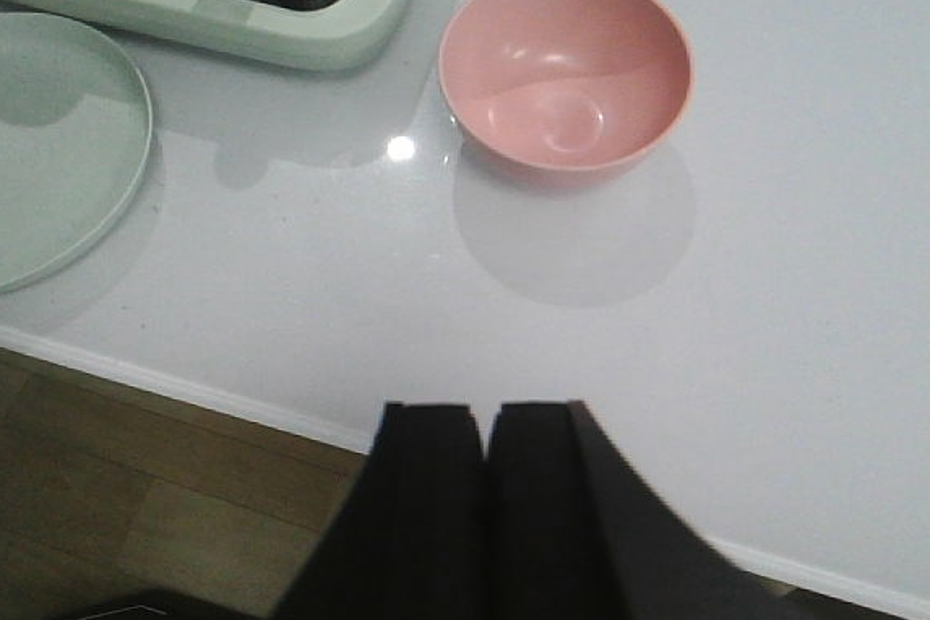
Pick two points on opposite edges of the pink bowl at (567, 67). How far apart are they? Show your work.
Real span ≈ 13.1 cm
Opposite edges: (440, 57), (691, 82)
Span in the image = √((691 - 440)² + (82 - 57)²) = 252 px
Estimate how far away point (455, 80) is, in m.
0.431
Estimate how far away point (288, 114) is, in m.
0.474
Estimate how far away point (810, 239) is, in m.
0.440
